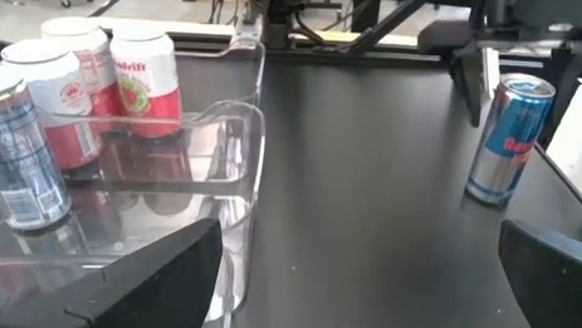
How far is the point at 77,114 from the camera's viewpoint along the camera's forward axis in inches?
17.01

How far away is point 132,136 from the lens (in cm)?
47.7

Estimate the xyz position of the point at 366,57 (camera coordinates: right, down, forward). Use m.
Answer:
(0.140, -0.197, 0.741)

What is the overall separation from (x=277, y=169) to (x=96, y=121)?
0.20 m

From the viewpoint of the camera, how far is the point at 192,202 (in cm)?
41.8

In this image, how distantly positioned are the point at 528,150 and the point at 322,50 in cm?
44.1

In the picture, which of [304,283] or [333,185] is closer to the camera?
[304,283]

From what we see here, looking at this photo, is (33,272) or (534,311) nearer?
(534,311)

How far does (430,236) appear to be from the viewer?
38.2cm

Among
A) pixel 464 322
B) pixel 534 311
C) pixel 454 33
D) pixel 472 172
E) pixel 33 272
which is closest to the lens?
pixel 534 311

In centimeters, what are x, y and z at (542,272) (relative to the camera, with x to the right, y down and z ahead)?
(5.5, 2.4, 8.4)

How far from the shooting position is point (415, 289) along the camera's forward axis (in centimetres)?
33.4

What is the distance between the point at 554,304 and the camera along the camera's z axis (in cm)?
8.0

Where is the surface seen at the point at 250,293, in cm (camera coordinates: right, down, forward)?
(-3.2, 10.5, 33.3)

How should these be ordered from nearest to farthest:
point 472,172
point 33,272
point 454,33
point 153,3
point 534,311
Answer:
point 534,311, point 33,272, point 454,33, point 472,172, point 153,3

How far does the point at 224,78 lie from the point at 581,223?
52.4cm

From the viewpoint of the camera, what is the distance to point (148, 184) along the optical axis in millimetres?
441

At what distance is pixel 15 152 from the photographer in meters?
0.35

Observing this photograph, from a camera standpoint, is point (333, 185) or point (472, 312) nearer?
point (472, 312)

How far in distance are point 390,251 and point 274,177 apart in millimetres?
152

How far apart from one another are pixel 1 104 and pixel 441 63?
0.65m

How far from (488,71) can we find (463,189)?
0.34 meters

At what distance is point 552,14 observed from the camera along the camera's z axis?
34.1cm
